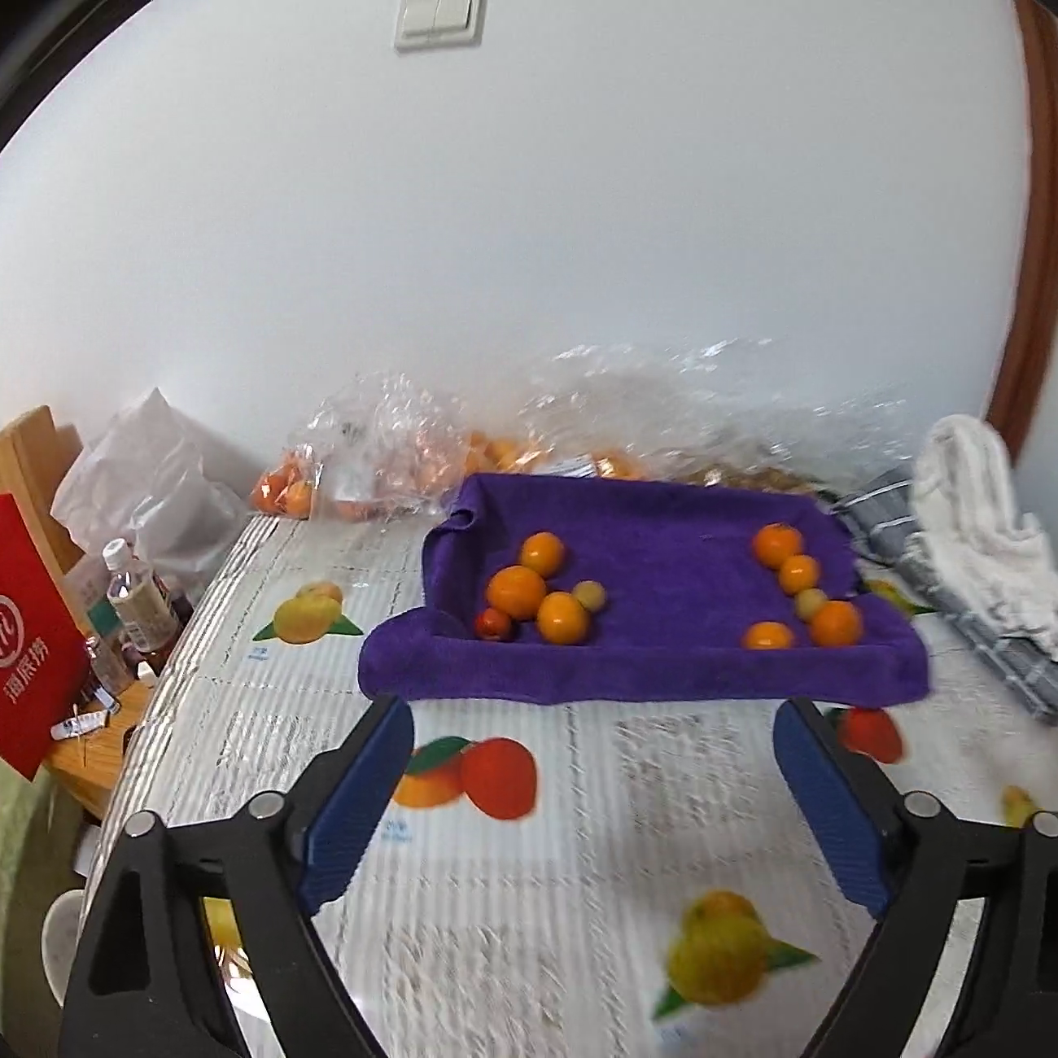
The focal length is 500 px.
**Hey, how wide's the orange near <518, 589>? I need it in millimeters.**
37 mm

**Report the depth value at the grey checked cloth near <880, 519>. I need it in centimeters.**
44.6 cm

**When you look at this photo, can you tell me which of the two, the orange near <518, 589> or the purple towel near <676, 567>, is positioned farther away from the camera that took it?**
the purple towel

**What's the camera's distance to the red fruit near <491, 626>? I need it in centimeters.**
31.3 cm

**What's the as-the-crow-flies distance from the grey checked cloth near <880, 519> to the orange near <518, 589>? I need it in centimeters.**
36.3 cm

